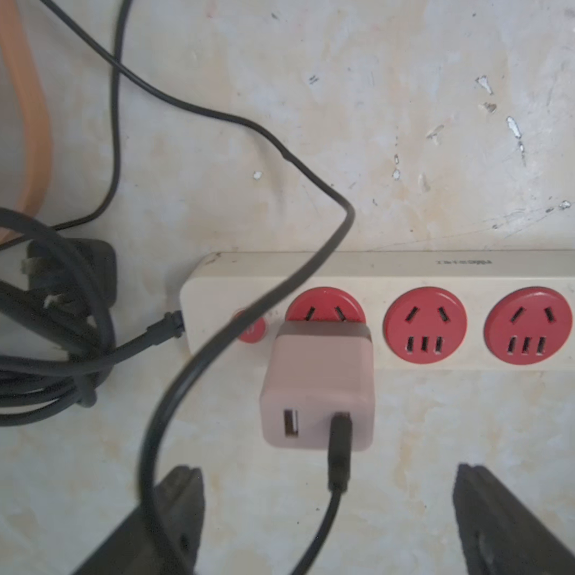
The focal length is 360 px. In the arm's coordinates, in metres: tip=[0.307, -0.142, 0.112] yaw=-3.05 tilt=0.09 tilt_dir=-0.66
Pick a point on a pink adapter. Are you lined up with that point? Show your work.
Pink adapter: at (317, 383)
Going straight down, the gripper lands at: (325, 381)
Gap right in the image ≈ -0.003 m
Gap up in the image ≈ 0.000 m
Image right, in the arm's axes = (cos(yaw), sin(yaw)) = (cos(-3.05), sin(-3.05)) = (-0.996, -0.091)
Image up, in the arm's axes = (-sin(yaw), cos(yaw)) = (0.091, -0.996)
Move = gap right × image right + gap up × image up = -0.003 × (-0.996, -0.091) + 0.000 × (0.091, -0.996) = (0.003, 0.000) m
Goal = tip + move = (0.307, -0.142) + (0.003, 0.000) = (0.310, -0.142) m
Length of the move = √(0.003² + 0.000²) = 0.003 m
Lined up (within 0.02 m)? 0.003 < 0.02, so yes
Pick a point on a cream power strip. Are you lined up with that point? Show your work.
Cream power strip: at (487, 270)
Going straight down, the gripper lands at: (325, 381)
Gap right in the image ≈ 0.069 m
Gap up in the image ≈ 0.021 m
Image right, in the arm's axes = (cos(yaw), sin(yaw)) = (cos(-3.05), sin(-3.05)) = (-0.996, -0.091)
Image up, in the arm's axes = (-sin(yaw), cos(yaw)) = (0.091, -0.996)
Move = gap right × image right + gap up × image up = 0.069 × (-0.996, -0.091) + 0.021 × (0.091, -0.996) = (-0.067, -0.027) m
Goal = tip + move = (0.307, -0.142) + (-0.067, -0.027) = (0.240, -0.169) m
Length of the move = √((-0.067)² + (-0.027)²) = 0.072 m
Lined up (within 0.02 m)? 0.072 ≥ 0.02, so no
